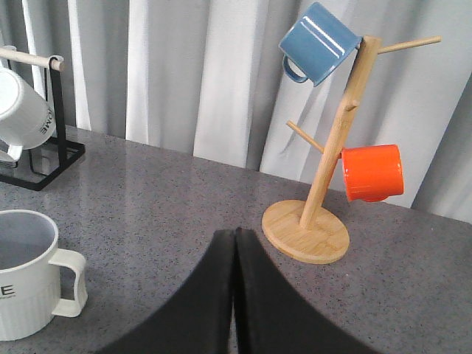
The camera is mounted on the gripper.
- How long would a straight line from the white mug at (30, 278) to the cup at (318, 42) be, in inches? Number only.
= 14.3
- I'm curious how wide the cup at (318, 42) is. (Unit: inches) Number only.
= 3.6
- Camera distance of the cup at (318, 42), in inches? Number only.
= 15.7
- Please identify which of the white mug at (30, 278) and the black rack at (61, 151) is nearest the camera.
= white mug
